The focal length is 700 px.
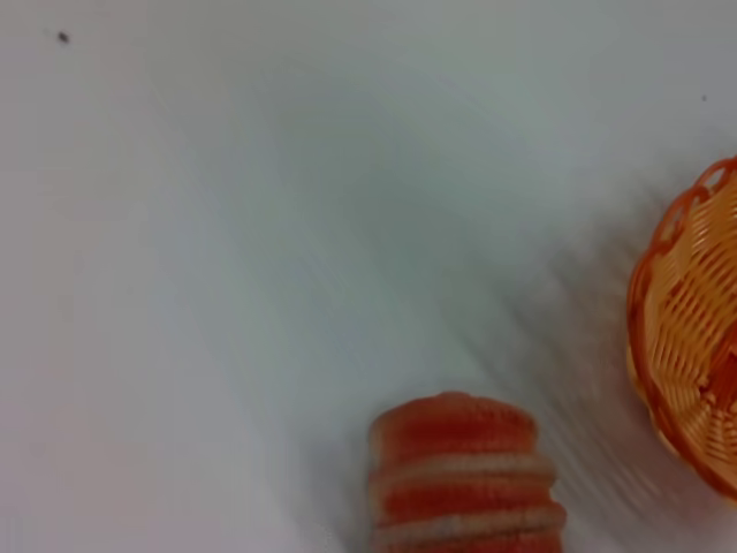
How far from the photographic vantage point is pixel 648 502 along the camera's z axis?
25.3 cm

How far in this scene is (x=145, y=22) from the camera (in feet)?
0.960

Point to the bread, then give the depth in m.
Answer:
(466,477), 0.200 m

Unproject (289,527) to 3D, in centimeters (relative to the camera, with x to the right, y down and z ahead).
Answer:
(-2.2, 7.8, 22.3)

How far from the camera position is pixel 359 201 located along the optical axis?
28.0 centimetres

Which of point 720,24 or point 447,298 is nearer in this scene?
point 447,298

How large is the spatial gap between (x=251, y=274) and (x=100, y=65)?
0.106 m

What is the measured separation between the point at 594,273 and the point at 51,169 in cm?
21.4

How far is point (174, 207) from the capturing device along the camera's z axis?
26.0 cm

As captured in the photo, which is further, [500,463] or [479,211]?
[479,211]

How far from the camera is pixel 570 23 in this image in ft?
1.152

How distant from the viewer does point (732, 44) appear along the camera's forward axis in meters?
0.373

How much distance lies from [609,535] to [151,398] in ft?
0.534

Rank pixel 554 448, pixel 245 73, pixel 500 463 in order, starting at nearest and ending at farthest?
pixel 500 463 < pixel 554 448 < pixel 245 73

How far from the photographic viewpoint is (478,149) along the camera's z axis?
305mm

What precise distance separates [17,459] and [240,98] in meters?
0.158

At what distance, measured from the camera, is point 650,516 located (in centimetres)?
25.1

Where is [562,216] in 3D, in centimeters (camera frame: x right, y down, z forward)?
(8.6, -2.7, 29.9)
